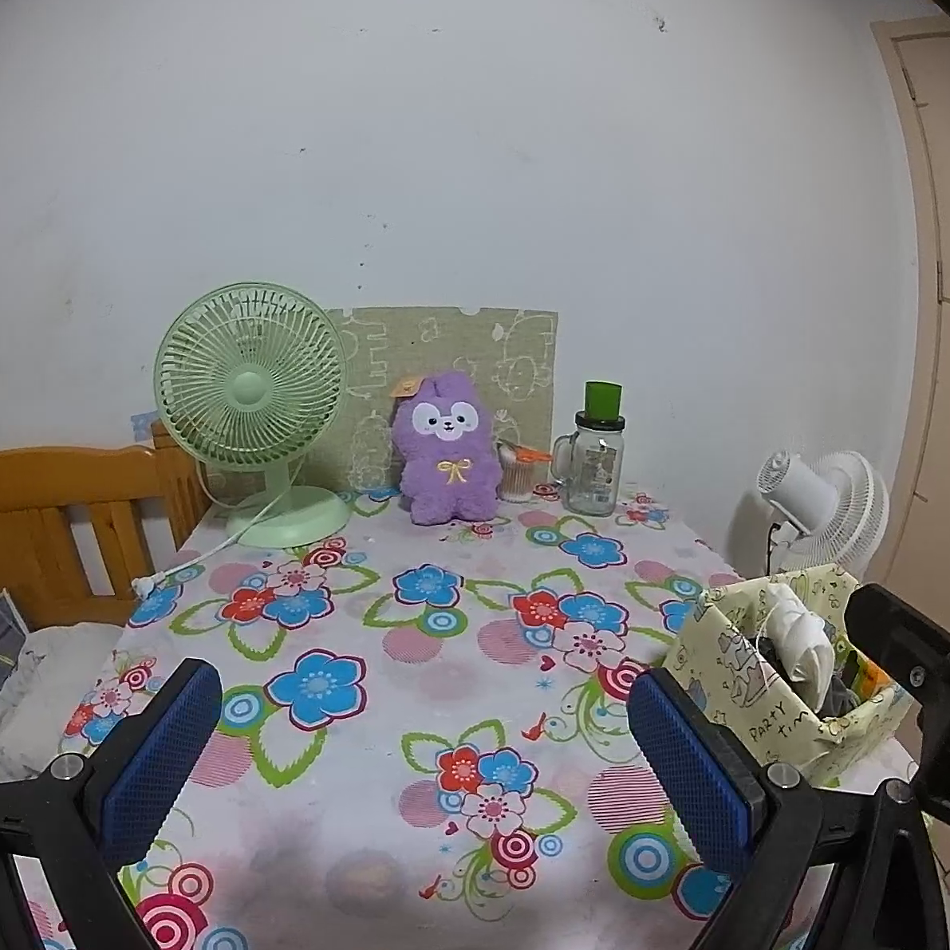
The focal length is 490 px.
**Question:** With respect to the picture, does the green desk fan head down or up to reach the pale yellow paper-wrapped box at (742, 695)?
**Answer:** Down.

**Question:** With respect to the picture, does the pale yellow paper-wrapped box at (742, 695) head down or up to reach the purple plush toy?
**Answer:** Up.

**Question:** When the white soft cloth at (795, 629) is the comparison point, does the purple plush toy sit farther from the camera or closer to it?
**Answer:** Farther.

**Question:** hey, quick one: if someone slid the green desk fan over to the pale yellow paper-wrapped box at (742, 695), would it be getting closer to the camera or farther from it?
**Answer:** Closer.

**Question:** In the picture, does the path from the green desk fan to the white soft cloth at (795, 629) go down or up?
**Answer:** Down.

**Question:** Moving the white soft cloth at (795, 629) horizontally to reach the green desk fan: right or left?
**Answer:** Left.

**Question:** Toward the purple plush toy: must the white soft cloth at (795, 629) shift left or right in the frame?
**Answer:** Left.

